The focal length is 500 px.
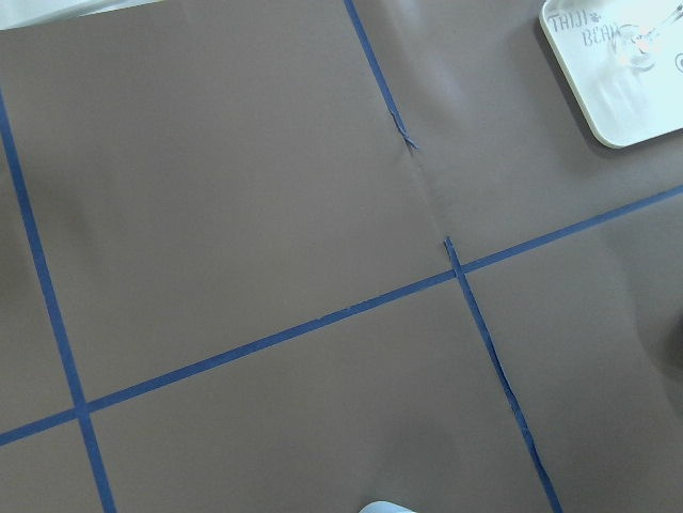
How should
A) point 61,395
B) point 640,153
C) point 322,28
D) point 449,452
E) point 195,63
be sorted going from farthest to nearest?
point 640,153 > point 322,28 > point 195,63 > point 449,452 > point 61,395

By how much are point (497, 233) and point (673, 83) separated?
356mm

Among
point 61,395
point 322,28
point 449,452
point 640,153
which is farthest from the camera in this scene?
point 640,153

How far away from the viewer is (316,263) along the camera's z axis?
523 millimetres

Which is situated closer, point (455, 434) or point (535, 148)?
point (455, 434)

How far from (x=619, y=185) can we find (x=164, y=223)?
54.0 cm

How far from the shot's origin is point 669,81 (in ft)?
2.194

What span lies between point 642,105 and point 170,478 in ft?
2.336

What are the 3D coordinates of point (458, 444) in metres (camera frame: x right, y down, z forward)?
(0.119, 0.189, 0.508)

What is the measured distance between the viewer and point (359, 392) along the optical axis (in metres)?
0.501

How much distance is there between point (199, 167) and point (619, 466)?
55.4cm

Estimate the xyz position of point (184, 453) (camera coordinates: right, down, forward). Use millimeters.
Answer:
(-146, 180, 460)

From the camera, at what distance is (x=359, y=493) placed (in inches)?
18.90

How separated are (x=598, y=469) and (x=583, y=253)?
23.9cm

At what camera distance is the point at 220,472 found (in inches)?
18.17

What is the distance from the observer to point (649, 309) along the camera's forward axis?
0.587m

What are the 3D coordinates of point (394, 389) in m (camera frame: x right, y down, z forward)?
(0.054, 0.133, 0.509)

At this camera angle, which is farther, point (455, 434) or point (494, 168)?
point (494, 168)

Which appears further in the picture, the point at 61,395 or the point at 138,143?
the point at 138,143

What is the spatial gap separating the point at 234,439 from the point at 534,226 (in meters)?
0.404

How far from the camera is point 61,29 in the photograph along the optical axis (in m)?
0.527

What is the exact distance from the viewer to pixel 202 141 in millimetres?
529

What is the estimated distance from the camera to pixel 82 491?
43.8 cm
